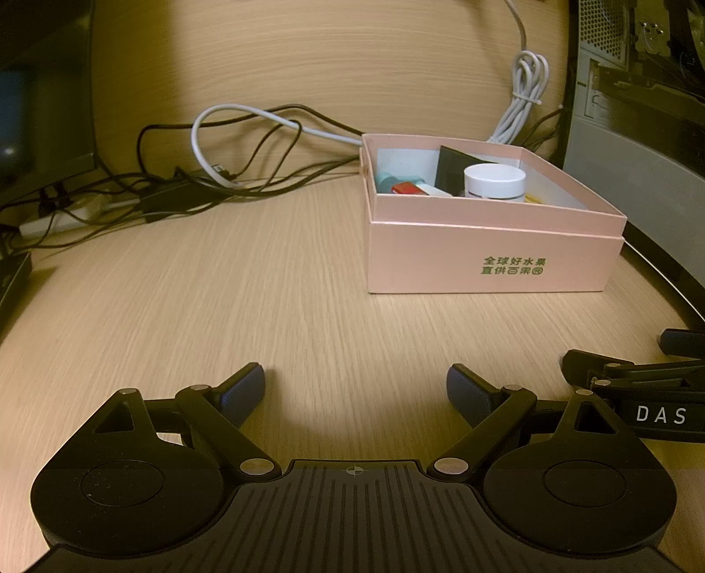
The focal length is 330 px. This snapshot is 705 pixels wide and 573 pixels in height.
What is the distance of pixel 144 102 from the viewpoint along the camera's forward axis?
1.049 feet

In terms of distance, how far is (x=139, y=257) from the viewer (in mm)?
265

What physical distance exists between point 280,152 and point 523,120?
323 mm

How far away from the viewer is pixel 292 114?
1.200ft

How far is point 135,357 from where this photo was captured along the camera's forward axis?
0.555 ft

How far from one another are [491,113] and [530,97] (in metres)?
0.07

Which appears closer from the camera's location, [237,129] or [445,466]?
[445,466]

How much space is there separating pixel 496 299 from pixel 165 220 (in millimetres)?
344

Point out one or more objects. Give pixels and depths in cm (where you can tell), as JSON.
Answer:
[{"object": "bundled white cord", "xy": [522, 97]}, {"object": "white jar", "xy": [494, 182], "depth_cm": 23.5}, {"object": "pink box", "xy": [489, 256], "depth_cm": 20.0}, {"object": "monitor", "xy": [43, 97]}]

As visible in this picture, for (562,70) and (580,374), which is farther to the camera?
(562,70)

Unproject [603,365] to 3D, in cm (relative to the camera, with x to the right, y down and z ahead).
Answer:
(12.1, 3.6, 12.3)

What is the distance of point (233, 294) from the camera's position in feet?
0.72

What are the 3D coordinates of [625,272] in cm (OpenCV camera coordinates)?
(27.1, -1.9, 24.7)

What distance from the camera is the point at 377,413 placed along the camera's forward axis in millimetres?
147

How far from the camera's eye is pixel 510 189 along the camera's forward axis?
234 millimetres

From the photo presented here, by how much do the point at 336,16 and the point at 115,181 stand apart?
1.225 feet

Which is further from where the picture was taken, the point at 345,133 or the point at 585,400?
the point at 345,133

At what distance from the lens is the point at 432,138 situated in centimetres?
33.6
